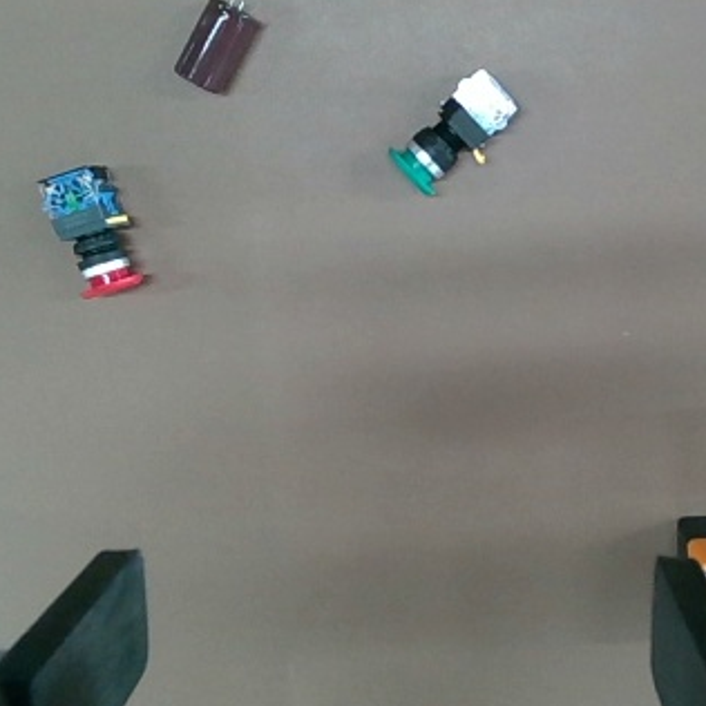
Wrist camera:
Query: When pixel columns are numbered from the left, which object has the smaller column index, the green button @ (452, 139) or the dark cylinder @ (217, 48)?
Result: The dark cylinder.
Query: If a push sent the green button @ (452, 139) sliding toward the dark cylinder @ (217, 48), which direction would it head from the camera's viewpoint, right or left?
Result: Left.
